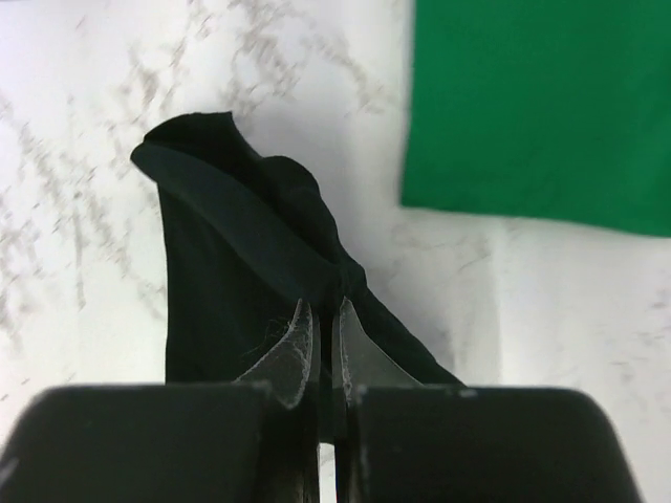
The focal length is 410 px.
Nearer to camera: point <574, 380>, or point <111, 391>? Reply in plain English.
Pretty sure it's point <111, 391>.
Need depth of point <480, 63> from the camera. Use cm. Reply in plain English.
Estimated at 31.6 cm.
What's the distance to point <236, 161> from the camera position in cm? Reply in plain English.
Somewhere near 30.8 cm.
